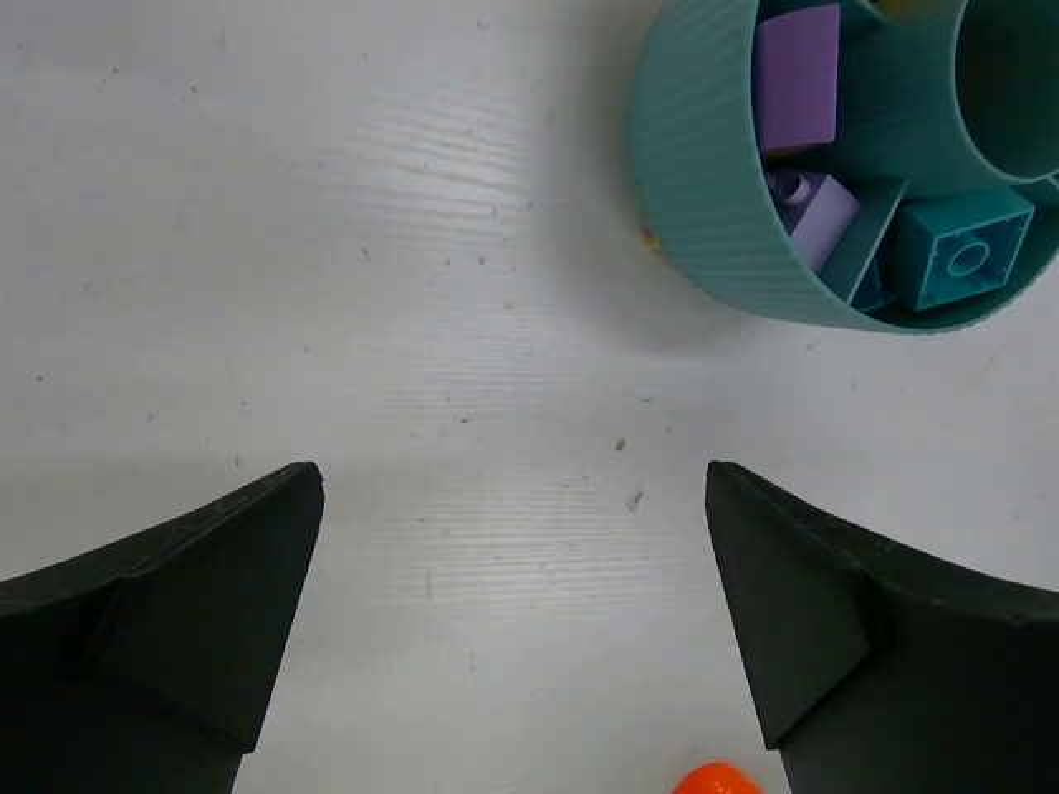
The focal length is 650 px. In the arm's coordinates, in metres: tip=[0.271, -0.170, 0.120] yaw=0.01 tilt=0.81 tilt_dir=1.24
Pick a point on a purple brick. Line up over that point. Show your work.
Purple brick: pixel (796, 50)
Where the gripper would land: (426, 412)
Offset right in the picture ≈ 0.078 m
Offset up in the picture ≈ 0.102 m
Picture right, in the arm's axes = (cos(yaw), sin(yaw)) = (cos(0.01), sin(0.01)) = (1.000, 0.010)
Picture up, in the arm's axes = (-sin(yaw), cos(yaw)) = (-0.010, 1.000)
Move = offset right × picture right + offset up × picture up = 0.078 × (1.000, 0.010) + 0.102 × (-0.010, 1.000) = (0.077, 0.103) m
Target = tip + move = (0.271, -0.170) + (0.077, 0.103) = (0.348, -0.067) m
Distance to move = √(0.077² + 0.103²) = 0.129 m
Lined up to begin with (within 0.02 m)? 0.129 ≥ 0.02, so no
